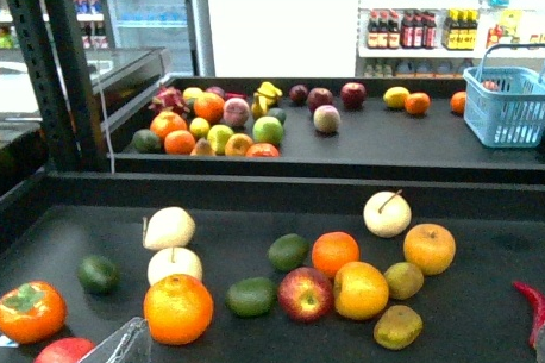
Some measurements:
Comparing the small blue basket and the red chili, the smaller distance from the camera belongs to the red chili.
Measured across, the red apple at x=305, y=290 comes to 8.2 cm.
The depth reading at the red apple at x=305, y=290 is 69.5 cm.
